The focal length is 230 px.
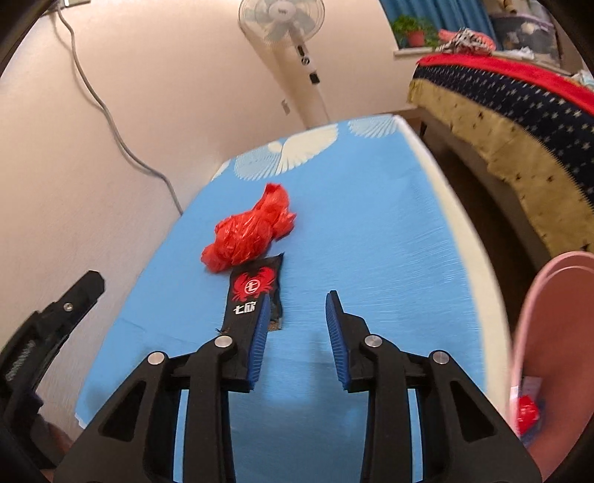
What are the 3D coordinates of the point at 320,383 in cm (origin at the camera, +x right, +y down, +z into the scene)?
(1.6, 9.5, 13.4)

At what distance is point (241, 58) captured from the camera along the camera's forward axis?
74.4cm

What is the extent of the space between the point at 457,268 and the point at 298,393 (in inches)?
5.89

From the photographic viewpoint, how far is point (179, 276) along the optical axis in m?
0.293

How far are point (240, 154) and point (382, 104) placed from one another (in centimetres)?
111.8

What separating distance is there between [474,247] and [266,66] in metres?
1.341

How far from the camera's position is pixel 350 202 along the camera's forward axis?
0.264m

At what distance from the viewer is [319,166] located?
0.369 metres

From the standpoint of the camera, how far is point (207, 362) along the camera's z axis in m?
0.064

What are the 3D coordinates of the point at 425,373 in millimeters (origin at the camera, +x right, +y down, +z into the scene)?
(45, 45, 61)

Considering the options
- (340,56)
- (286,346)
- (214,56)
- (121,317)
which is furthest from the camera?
(340,56)

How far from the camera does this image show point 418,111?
87.1 centimetres

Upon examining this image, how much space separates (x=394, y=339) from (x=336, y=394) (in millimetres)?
53

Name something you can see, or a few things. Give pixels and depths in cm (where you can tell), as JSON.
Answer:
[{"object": "red scrap", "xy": [526, 412]}, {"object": "starred blanket", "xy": [520, 123]}, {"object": "blue-covered table", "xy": [390, 222], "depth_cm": 21.3}, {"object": "black snack wrapper", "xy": [256, 288]}, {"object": "standing fan", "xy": [286, 22]}, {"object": "pink bin", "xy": [557, 334]}]

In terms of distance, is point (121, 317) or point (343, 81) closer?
point (121, 317)

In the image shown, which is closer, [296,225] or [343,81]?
[296,225]

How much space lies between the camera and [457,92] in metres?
0.422

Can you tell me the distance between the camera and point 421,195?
21.6 cm
